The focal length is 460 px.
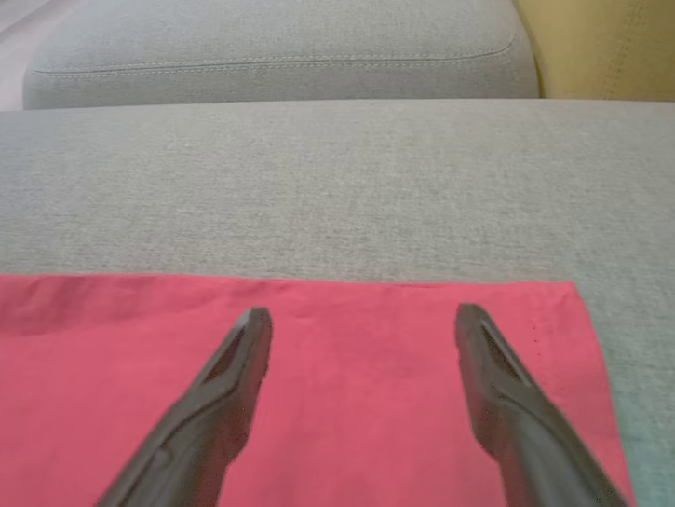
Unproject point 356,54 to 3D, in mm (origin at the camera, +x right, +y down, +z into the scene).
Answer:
(18, -188, 446)

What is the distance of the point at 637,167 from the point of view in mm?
213

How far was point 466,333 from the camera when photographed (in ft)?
0.31

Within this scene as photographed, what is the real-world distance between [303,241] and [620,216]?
5.14 inches

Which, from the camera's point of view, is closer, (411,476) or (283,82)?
(411,476)

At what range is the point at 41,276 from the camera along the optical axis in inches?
6.58

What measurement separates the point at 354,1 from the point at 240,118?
27.6 centimetres

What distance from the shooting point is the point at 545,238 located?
0.580ft

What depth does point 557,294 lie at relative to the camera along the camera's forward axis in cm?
15.1

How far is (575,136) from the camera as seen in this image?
242 mm

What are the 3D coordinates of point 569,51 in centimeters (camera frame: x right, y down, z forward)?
(21.7, -18.9, 43.0)

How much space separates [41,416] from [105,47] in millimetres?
460

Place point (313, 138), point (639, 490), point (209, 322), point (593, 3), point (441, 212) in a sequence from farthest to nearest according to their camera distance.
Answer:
point (593, 3)
point (313, 138)
point (441, 212)
point (209, 322)
point (639, 490)

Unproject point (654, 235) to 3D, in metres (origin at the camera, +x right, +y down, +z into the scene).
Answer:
(0.125, -0.007, 0.175)

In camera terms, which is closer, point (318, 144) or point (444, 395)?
point (444, 395)

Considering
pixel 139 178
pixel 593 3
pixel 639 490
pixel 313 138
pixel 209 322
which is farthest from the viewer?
pixel 593 3

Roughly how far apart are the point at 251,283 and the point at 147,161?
122 millimetres

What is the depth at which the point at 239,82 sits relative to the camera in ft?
1.51

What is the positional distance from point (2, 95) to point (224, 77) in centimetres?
121.2

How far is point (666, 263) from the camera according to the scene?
0.537 ft

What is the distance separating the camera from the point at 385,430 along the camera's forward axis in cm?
12.3

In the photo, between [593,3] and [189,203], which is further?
[593,3]

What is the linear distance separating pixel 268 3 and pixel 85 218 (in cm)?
37.7
